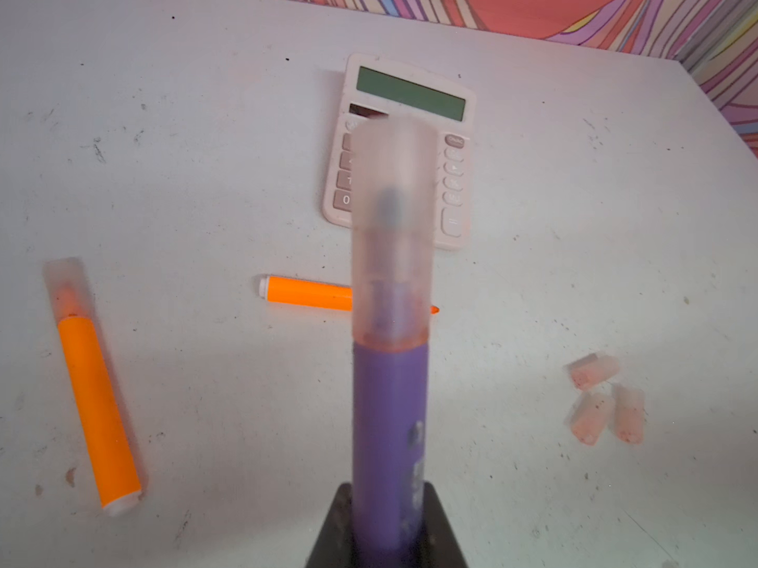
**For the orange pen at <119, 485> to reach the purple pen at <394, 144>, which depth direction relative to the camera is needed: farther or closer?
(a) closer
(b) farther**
(a) closer

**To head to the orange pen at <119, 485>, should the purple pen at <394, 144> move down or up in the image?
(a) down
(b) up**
(a) down

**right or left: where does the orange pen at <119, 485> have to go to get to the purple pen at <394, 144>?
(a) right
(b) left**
(a) right

